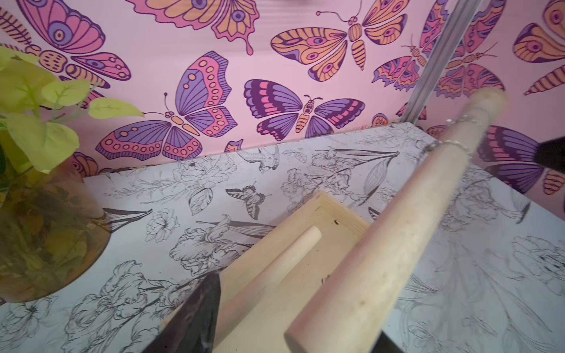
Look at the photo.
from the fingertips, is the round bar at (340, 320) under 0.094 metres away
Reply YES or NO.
YES
